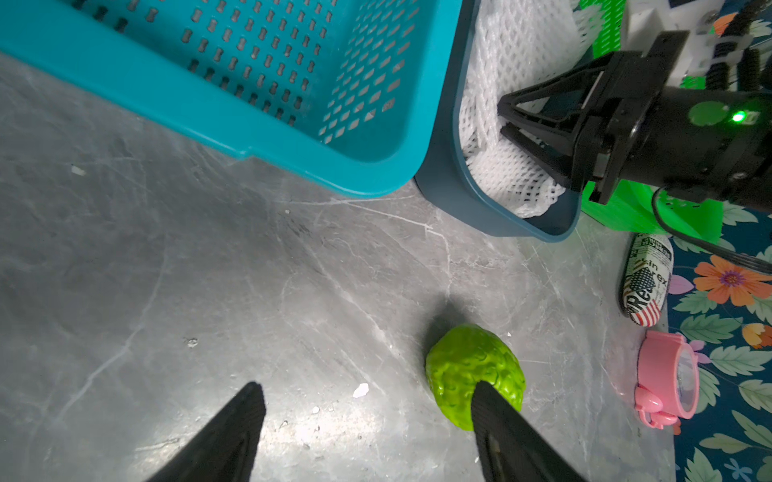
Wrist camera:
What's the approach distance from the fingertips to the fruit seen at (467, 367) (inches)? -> 2.9 inches.
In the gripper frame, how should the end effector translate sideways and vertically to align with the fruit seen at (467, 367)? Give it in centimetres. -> Right: 6.8 centimetres and down: 7.4 centimetres.
